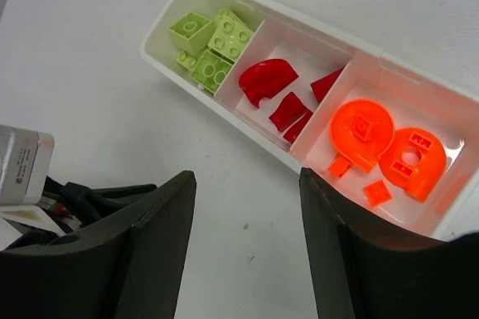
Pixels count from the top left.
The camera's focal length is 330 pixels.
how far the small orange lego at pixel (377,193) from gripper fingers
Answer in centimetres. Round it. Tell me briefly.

The small orange lego at pixel (377,193) is 14 cm away.

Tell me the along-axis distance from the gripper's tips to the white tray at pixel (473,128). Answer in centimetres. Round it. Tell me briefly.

Approximately 6 cm.

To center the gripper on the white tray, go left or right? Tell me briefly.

I'm going with right.

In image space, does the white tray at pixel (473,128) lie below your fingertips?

No.

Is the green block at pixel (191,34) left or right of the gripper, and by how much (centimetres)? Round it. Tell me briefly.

My estimate is 6 cm to the left.

